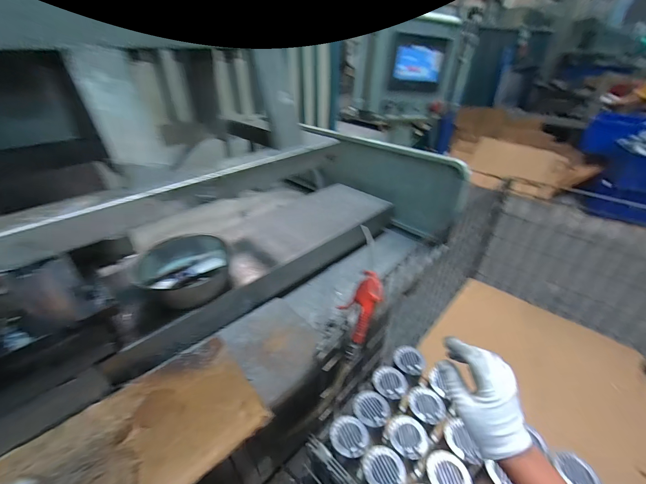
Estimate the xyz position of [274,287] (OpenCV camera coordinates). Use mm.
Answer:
(-118, 110, 696)

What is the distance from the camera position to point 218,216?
1147 mm

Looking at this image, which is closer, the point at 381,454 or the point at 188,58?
the point at 188,58

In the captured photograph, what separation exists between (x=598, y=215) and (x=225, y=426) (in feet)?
4.257

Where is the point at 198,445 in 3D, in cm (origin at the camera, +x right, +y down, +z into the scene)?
(-18.0, 29.4, 41.7)

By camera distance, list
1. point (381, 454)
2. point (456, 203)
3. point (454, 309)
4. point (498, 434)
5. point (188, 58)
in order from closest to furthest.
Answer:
1. point (498, 434)
2. point (188, 58)
3. point (381, 454)
4. point (456, 203)
5. point (454, 309)

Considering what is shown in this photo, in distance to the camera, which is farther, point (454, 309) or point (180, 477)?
point (454, 309)

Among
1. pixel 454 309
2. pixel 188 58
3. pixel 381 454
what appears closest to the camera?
pixel 188 58

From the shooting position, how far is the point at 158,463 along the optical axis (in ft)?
1.310

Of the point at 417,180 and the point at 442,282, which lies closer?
the point at 417,180

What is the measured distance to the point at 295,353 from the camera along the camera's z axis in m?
0.552

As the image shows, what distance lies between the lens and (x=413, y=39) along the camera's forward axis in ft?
2.700

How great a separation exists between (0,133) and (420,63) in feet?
3.217

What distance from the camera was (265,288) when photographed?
26.76 inches

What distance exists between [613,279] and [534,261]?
0.222 meters

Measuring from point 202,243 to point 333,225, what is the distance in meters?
0.357

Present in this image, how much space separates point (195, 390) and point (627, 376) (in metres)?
1.211

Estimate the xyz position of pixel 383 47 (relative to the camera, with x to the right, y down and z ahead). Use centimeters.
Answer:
(17.0, -54.9, 81.0)

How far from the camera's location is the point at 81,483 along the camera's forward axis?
1.273 feet

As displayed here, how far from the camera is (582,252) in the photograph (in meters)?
0.983

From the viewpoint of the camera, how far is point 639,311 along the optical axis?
3.089 feet

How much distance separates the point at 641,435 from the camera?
747mm

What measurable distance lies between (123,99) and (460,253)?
983 mm
